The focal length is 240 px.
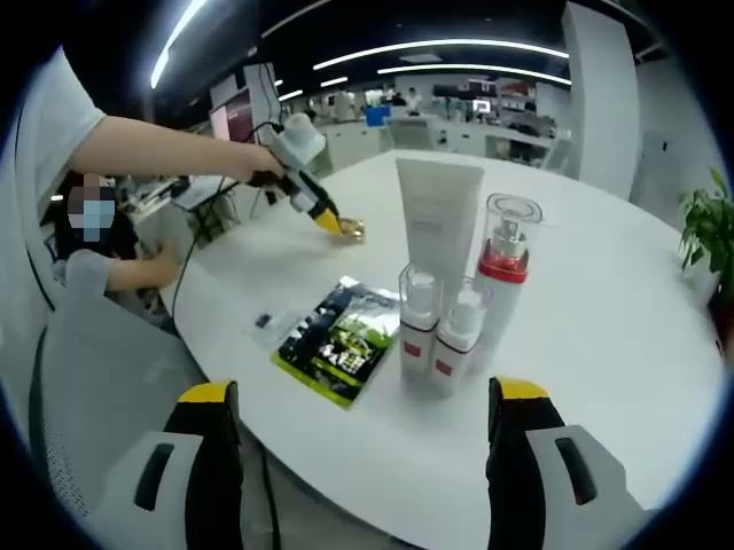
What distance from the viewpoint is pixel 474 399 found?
193 millimetres

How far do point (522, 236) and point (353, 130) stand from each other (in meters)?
2.889

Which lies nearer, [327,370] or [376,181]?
[327,370]

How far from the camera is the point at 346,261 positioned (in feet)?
1.301

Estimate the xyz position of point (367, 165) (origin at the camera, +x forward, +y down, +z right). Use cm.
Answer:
(89.6, -44.0, 1.8)

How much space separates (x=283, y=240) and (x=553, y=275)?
511 mm

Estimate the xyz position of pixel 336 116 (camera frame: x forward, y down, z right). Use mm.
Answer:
(3946, -3093, -508)

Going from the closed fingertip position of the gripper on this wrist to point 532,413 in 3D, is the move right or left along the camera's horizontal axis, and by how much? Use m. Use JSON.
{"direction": "right", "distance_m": 0.052}

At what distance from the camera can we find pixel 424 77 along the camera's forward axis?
3.574 metres

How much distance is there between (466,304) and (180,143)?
384 millimetres

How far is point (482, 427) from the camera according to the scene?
169 mm

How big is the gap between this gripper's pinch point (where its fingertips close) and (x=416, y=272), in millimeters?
73

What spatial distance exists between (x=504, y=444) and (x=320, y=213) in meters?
0.375

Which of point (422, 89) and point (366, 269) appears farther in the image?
point (422, 89)

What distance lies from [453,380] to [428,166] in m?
0.167

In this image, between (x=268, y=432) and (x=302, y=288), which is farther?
(x=302, y=288)

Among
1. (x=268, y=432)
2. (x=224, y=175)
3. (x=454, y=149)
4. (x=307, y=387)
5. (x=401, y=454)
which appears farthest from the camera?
(x=454, y=149)

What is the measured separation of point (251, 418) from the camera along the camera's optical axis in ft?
0.664

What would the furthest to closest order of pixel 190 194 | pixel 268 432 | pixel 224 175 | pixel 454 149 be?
pixel 454 149 > pixel 190 194 > pixel 224 175 > pixel 268 432

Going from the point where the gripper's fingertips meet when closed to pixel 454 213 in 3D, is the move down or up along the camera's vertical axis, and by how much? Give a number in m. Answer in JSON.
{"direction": "up", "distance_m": 0.097}

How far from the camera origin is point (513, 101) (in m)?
2.957

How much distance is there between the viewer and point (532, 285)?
0.953 feet

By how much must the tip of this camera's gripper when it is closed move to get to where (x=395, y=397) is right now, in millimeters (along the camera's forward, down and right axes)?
(84, 60, 19)

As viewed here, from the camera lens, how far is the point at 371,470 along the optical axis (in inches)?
6.19

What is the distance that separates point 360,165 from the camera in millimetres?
908

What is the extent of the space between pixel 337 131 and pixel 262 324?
2.936 metres

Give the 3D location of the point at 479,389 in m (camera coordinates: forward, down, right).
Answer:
(0.200, 0.110, 0.114)
